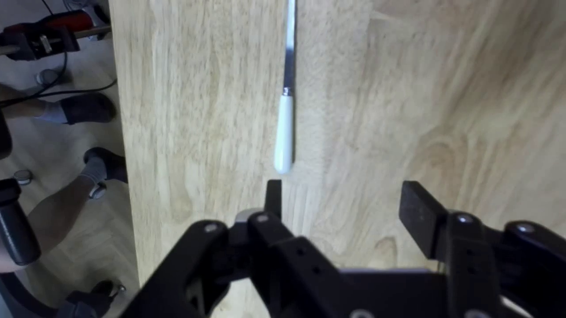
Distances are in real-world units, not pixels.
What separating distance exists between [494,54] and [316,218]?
0.541ft

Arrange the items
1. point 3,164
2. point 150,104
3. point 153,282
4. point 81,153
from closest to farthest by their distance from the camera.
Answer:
point 153,282
point 150,104
point 81,153
point 3,164

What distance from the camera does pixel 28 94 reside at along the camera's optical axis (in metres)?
1.32

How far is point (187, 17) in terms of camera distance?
225 millimetres

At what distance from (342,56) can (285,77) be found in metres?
0.04

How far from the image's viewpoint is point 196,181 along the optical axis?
0.29 metres

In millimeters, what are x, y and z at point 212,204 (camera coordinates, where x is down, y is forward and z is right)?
(41, 300, -67)

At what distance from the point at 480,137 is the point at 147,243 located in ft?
1.09

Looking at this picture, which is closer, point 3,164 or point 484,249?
point 484,249

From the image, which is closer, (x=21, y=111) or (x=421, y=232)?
(x=421, y=232)

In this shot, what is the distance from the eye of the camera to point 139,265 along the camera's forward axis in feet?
1.26

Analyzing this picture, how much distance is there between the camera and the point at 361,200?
24.6 cm

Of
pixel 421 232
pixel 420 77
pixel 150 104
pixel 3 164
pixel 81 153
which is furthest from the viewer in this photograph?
pixel 3 164

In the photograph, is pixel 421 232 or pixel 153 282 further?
pixel 421 232

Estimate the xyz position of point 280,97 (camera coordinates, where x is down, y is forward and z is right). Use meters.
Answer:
(-0.045, 0.230, -0.003)

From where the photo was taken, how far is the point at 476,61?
0.593ft

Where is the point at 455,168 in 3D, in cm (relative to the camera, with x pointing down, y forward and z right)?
(0.5, 21.2, 11.2)

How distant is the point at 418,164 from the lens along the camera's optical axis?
0.22 metres

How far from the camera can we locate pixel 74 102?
1.21 meters

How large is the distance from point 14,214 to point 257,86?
28.3cm

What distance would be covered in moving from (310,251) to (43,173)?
1878 millimetres

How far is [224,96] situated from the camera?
24.4 centimetres

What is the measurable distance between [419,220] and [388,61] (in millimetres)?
101
